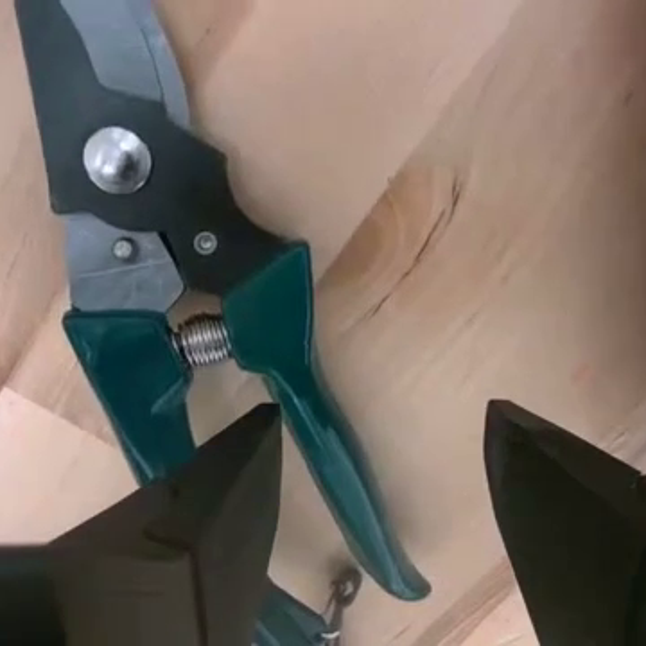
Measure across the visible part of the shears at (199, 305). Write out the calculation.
Actual size: about 4.8 cm
Endpoints: (73, 351), (308, 267)
Size in pixels = sqrt((308 - 73)^2 + (351 - 267)^2) = 250 px
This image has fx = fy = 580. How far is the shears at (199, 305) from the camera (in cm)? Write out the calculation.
Depth = focal length * actual size / size in pixels = 580 * 4.8 / 250 = 11.1 cm
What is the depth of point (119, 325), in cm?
11.1
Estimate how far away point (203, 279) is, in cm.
11.6
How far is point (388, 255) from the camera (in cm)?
12.6
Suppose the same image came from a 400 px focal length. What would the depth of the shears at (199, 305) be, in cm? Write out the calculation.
Depth = focal length * actual size / size in pixels = 400 * 4.8 / 250 = 7.7 cm
